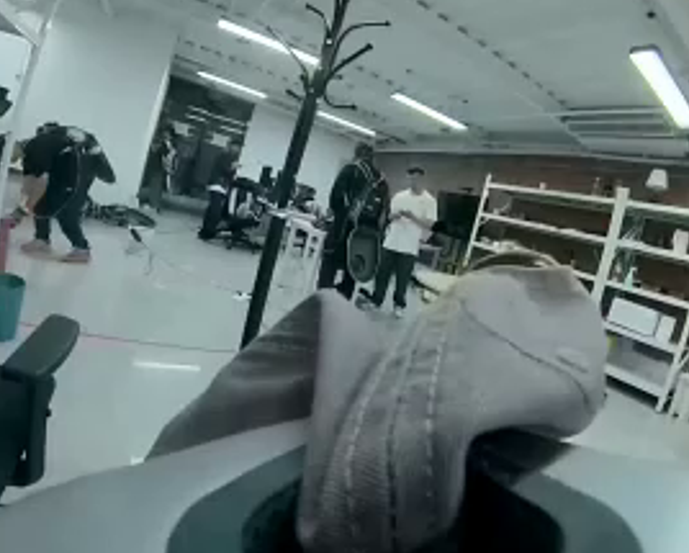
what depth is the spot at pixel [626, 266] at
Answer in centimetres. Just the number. 331.9
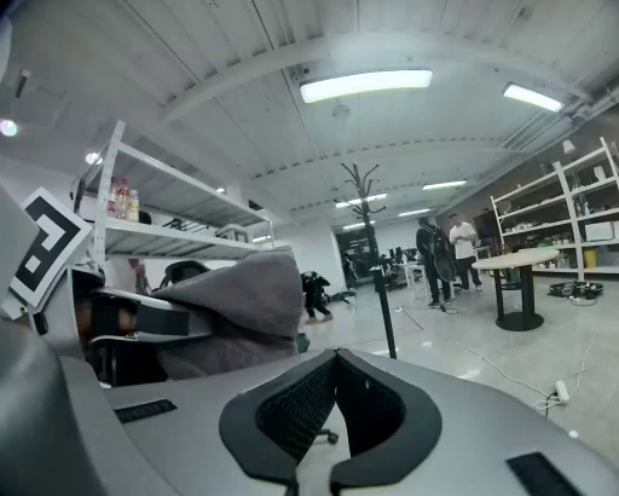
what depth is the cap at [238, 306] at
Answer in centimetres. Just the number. 13.7
